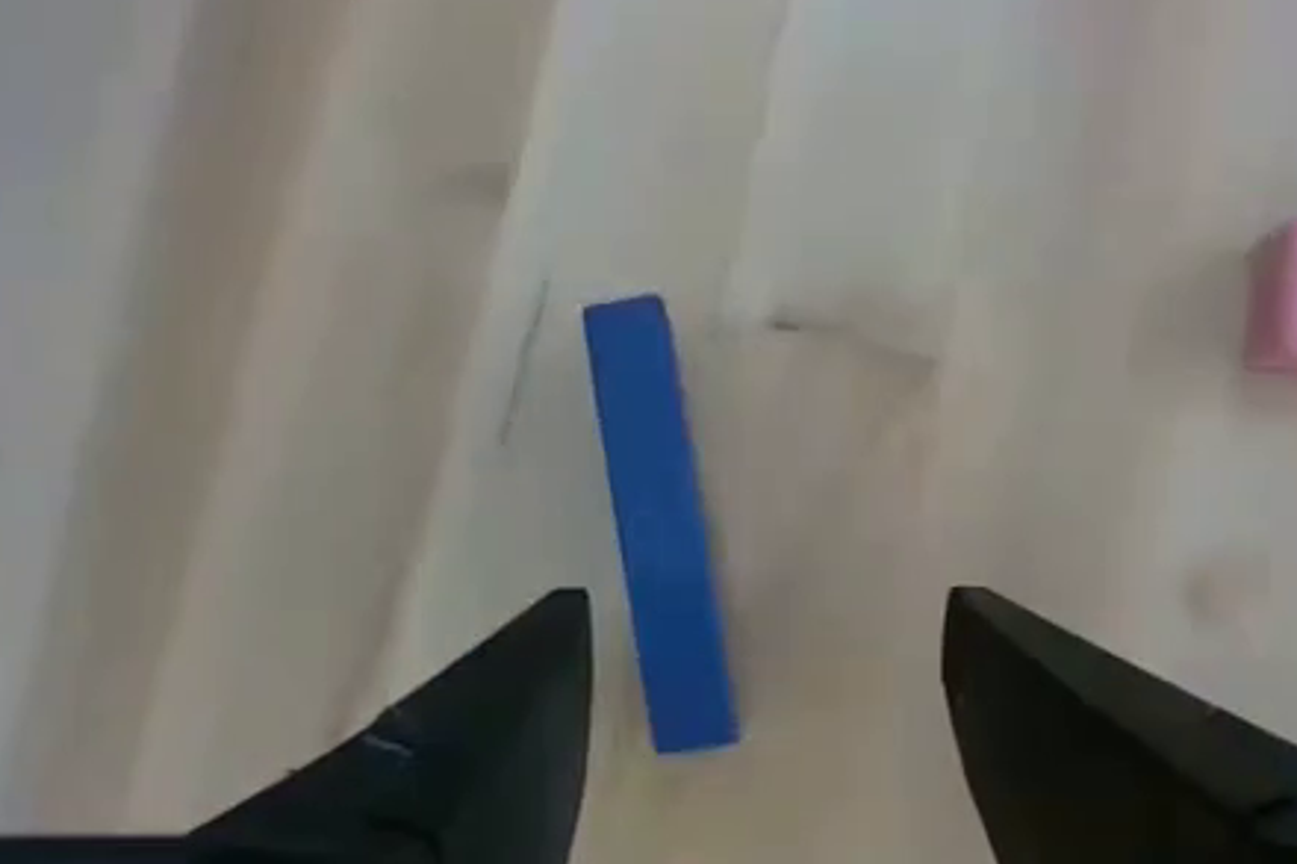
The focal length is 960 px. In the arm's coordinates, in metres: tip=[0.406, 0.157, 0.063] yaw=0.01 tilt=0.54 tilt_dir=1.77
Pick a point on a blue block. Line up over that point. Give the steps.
Blue block: pixel (661, 526)
Going straight down, the gripper lands at: (798, 638)
Error right in the picture ≈ -0.022 m
Error up in the picture ≈ 0.017 m
Picture right, in the arm's axes = (cos(yaw), sin(yaw)) = (cos(0.01), sin(0.01)) = (1.000, 0.010)
Picture up, in the arm's axes = (-sin(yaw), cos(yaw)) = (-0.010, 1.000)
Move = error right · picture right + error up · picture up = -0.022 · (1.000, 0.010) + 0.017 · (-0.010, 1.000) = (-0.022, 0.017) m
Goal = tip + move = (0.406, 0.157) + (-0.022, 0.017) = (0.384, 0.174) m
Length of the move = √((-0.022)² + 0.017²) = 0.028 m
Lined up already (within 0.02 m)? 0.028 ≥ 0.02, so no
